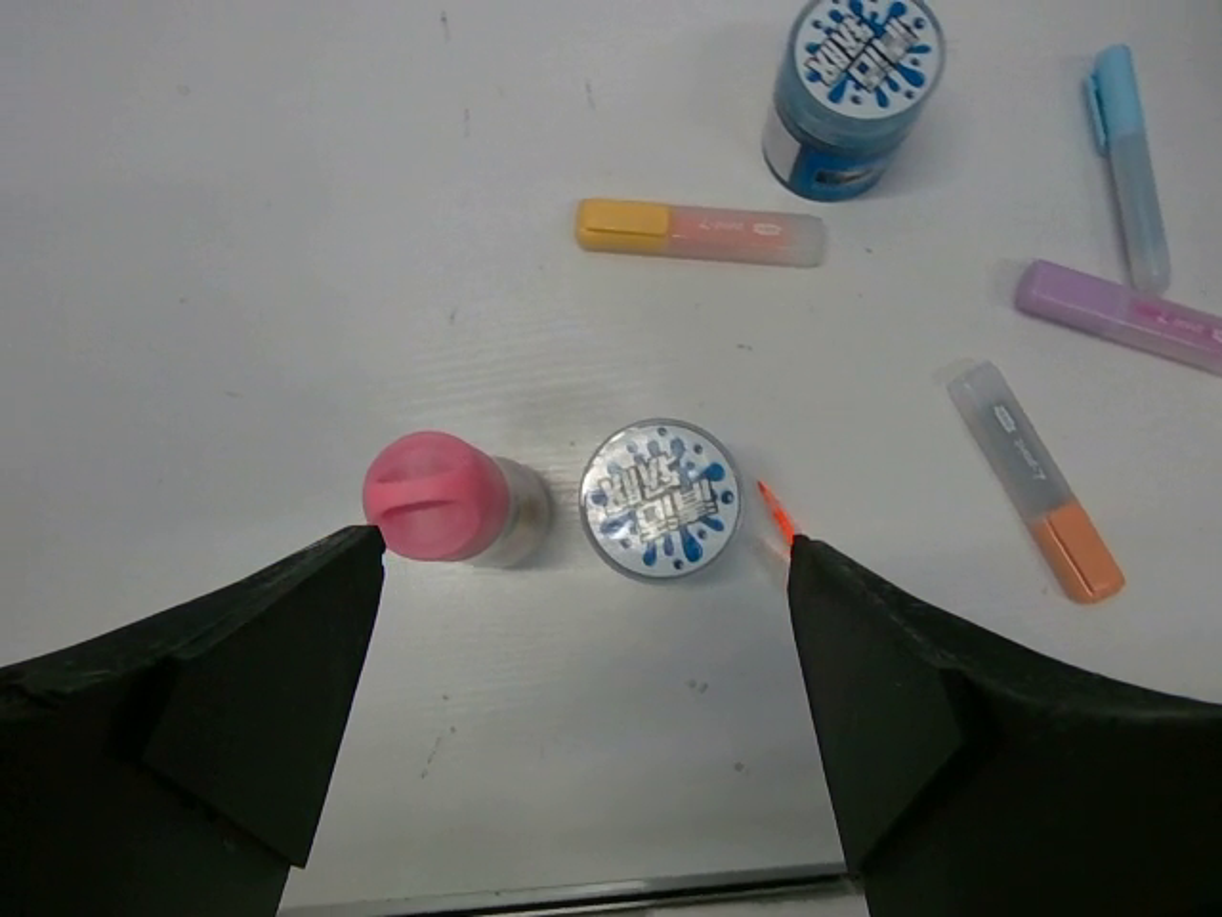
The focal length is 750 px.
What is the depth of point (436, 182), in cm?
37.6
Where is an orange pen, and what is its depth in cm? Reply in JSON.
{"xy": [1062, 530], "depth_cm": 33.0}
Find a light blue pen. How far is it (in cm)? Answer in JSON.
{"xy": [1117, 119], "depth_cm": 34.6}
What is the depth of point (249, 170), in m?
0.383
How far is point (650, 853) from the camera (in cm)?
33.6
